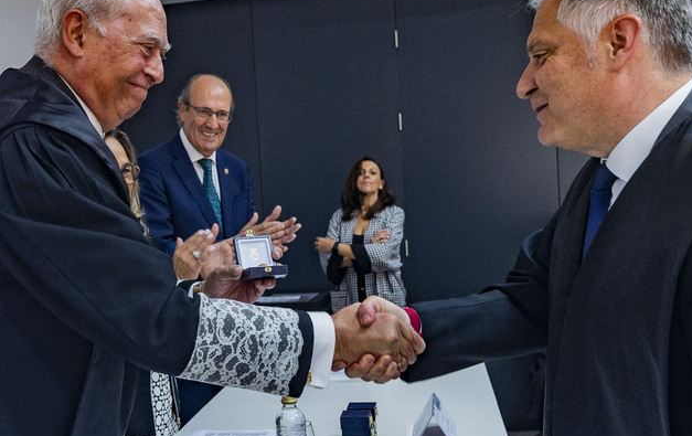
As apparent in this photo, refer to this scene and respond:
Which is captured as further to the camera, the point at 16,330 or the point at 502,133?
the point at 502,133

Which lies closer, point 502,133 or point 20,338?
point 20,338

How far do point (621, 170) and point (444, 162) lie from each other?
12.6 ft

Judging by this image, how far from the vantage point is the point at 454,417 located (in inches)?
80.8

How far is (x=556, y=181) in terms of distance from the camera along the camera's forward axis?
15.9 feet

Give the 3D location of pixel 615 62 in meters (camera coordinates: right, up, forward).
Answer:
(0.45, 0.26, 1.19)

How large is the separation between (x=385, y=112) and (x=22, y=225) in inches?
162

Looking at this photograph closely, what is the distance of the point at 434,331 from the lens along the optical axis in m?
1.58

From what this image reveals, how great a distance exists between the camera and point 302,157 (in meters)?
5.32

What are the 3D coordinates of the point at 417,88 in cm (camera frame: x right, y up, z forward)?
(50, 90, 505)

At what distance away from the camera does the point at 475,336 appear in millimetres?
1558

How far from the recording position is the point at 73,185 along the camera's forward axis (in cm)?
122

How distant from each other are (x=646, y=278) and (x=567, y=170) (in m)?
4.00

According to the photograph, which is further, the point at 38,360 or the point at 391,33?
the point at 391,33

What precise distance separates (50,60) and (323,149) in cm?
382

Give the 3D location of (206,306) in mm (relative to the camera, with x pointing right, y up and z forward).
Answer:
(-236, -152, 1287)

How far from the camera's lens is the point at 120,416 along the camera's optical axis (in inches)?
53.6

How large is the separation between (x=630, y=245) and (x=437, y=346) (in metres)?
0.64

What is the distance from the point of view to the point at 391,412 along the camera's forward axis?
2171 millimetres

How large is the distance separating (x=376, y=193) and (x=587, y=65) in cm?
365

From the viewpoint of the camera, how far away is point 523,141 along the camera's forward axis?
486 centimetres

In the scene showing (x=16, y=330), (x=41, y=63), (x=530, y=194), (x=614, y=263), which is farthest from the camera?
(x=530, y=194)

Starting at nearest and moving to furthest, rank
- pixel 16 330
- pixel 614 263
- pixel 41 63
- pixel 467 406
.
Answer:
pixel 614 263
pixel 16 330
pixel 41 63
pixel 467 406
